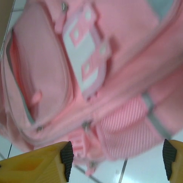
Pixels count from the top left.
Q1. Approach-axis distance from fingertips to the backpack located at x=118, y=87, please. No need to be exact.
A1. around 8 centimetres

